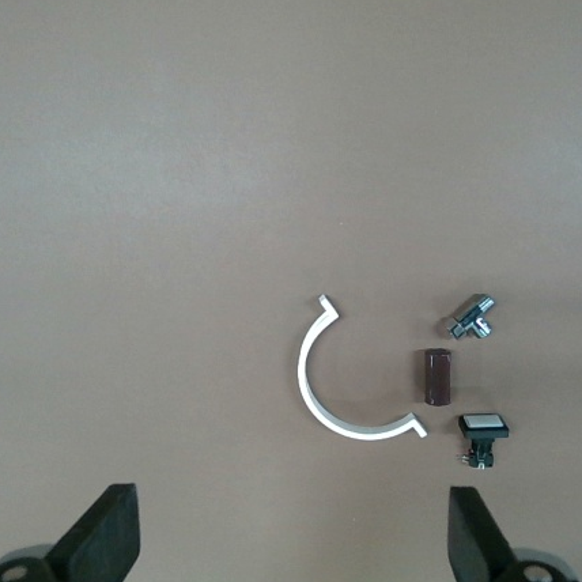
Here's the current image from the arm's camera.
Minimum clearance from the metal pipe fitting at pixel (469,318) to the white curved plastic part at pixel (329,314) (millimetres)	93
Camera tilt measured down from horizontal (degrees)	82
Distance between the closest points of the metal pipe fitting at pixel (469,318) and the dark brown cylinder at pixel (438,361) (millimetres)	15
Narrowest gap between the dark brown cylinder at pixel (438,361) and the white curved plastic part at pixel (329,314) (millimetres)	21
